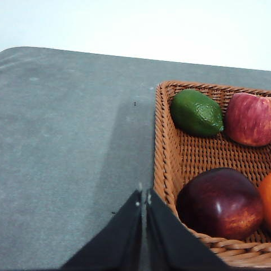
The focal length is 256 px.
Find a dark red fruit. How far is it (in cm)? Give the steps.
Position in the image: (219, 202)
Edges: (178, 196), (262, 208)
Size in the image = √((262 − 178)² + (208 − 196)²) = 85 px
True size ≈ 6.7 cm
Distance from the camera = focal length × true size ÷ size in the image = 256 × 6.7 ÷ 85 = 20.2 cm
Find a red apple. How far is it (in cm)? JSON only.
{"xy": [253, 118], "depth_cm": 32.4}
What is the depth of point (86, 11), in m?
0.649
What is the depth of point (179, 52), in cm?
69.8
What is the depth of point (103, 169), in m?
0.313
